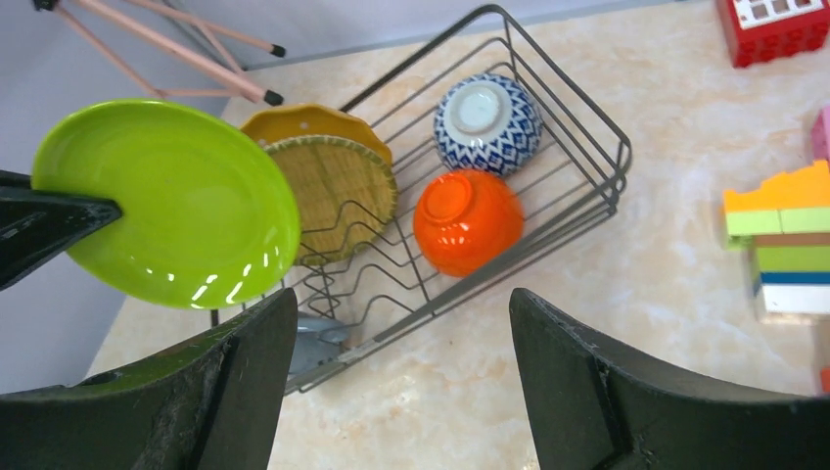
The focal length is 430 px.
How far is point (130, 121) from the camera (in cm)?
23.0
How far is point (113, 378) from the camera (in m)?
0.074
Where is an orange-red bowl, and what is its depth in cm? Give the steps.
Position in the image: (466, 220)
Edge pixels: (420, 248), (509, 188)
Apparent span = √((509 - 420)² + (248 - 188)²) = 107 px
Real span ≈ 10.1 cm
Distance = focal length × real span / apparent span = 430 × 10.1 / 107 = 40.6 cm
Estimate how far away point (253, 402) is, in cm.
10.5
